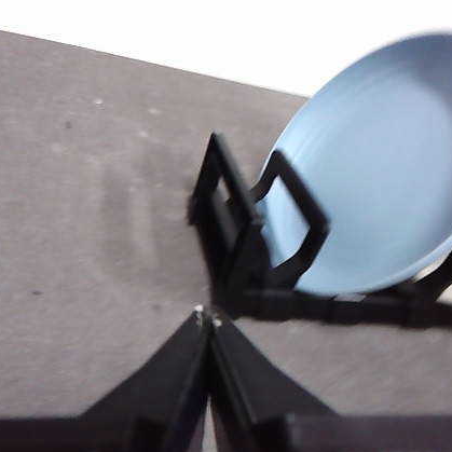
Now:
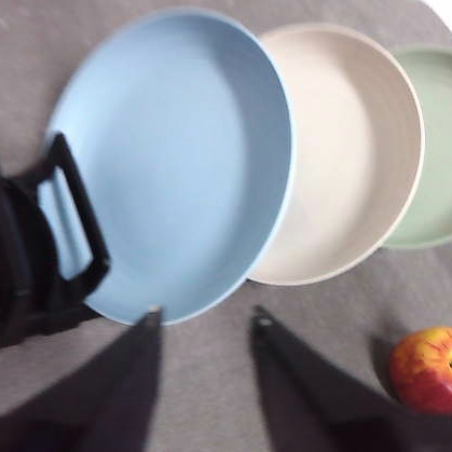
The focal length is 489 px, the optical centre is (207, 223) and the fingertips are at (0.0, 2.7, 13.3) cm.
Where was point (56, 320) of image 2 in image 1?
[269, 306]
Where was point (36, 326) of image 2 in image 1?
[250, 303]
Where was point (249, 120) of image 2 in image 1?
out of view
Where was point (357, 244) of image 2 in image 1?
out of view
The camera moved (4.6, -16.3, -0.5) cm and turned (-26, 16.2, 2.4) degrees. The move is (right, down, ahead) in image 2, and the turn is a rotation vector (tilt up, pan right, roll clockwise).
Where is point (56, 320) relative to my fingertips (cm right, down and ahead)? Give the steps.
Same point in image 1: (269, 306)
Lens distortion: small
Corrected for the turn = (269, 306) rotated by (26, -16.2, -2.4) degrees = (126, 78)
Disparity in y = 78 - 320 = -242 px
Pixels from centre = 78 - 223 = -145 px
Depth = (focal length × move down - pixels from centre × move ahead) / disparity = (489 × (-16.3) - (-145) × (-0.5)) / (-242) = (-7970.7 - 72.5) / (-242) = -8043.2 / (-242) = 33.2 cm
Right of the camera = (x - centre x) × depth / focal length = (56 - 207) × 33.2 / 489 = -10.3 cm
Down from the camera = (y - centre y) × depth / focal length = (320 - 223) × 33.2 / 489 = 6.6 cm
Offset = (right, down, depth) - fingertips = (-10.3, 6.6, 33.2) - (0.0, 2.7, 13.3) = (-10.3, 3.9, 19.9) cm
Would closing now pinch that exact spot? no
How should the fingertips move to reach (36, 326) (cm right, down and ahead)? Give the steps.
Same point in image 1: (250, 303)
Lens distortion: small
Corrected for the turn = (250, 303) rotated by (26, -16.2, -2.4) degrees = (106, 75)
Disparity in y = 75 - 326 = -251 px
Pixels from centre = 75 - 223 = -148 px
Depth = (focal length × move down - pixels from centre × move ahead) / disparity = (489 × (-16.3) - (-148) × (-0.5)) / (-251) = (-7970.7 - 74) / (-251) = -8044.7 / (-251) = 32.1 cm
Right of the camera = (x - centre x) × depth / focal length = (36 - 207) × 32.1 / 489 = -11.2 cm
Down from the camera = (y - centre y) × depth / focal length = (326 - 223) × 32.1 / 489 = 6.8 cm
Offset = (right, down, depth) - fingertips = (-11.2, 6.8, 32.1) - (0.0, 2.7, 13.3) = (-11.2, 4.1, 18.8) cm
Would closing now pinch that exact spot? no
